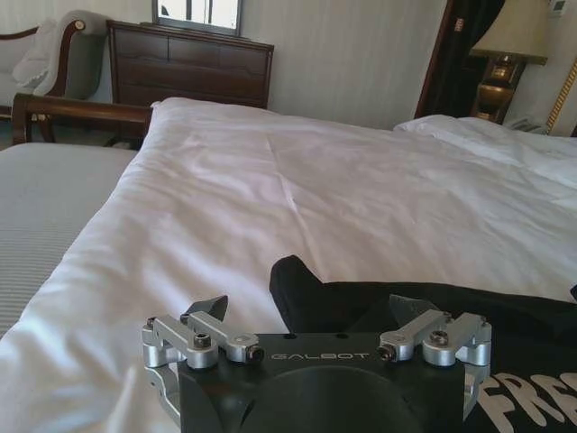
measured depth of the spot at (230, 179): 0.7m
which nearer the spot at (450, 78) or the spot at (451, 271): The spot at (451, 271)
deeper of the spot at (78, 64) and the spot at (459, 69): The spot at (459, 69)
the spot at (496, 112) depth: 2.3m
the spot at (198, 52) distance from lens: 2.6m
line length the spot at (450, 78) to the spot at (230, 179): 3.3m
